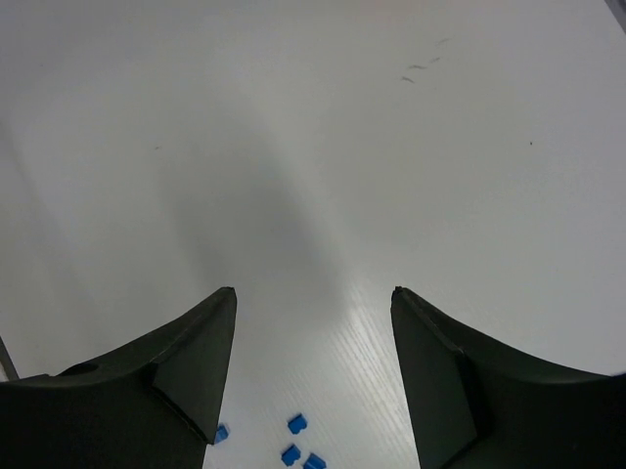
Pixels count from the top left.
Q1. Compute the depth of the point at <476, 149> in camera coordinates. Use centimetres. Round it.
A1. 39cm

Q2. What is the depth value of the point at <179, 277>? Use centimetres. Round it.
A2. 37cm

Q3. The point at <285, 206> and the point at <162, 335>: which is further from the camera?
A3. the point at <285, 206>

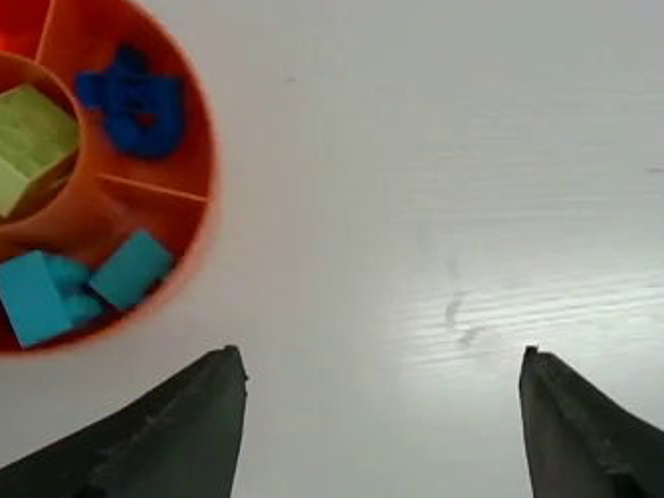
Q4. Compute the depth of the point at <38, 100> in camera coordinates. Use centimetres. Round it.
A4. 30cm

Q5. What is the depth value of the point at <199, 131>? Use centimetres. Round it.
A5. 33cm

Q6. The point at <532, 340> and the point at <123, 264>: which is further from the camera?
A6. the point at <532, 340>

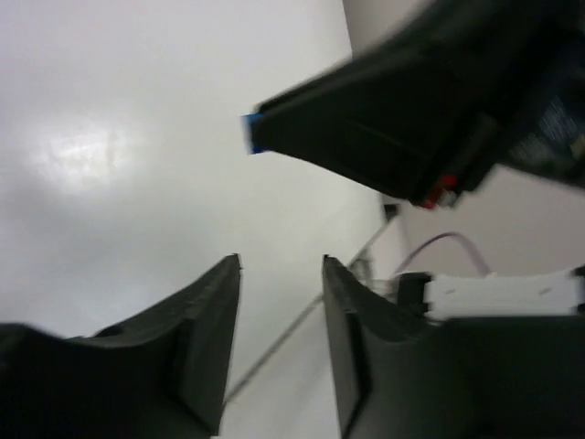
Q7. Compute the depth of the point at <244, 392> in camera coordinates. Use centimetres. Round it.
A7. 44cm

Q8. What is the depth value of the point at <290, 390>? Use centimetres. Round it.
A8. 51cm

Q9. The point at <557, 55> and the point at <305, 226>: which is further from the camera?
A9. the point at <305, 226>

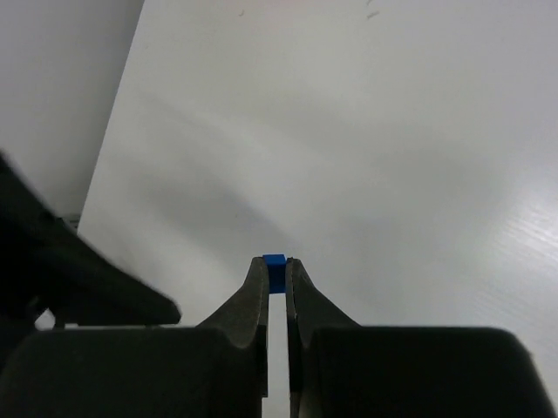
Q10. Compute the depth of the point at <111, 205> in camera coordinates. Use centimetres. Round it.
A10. 55cm

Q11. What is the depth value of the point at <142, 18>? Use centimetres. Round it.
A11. 50cm

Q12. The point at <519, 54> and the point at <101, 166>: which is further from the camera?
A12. the point at <101, 166>

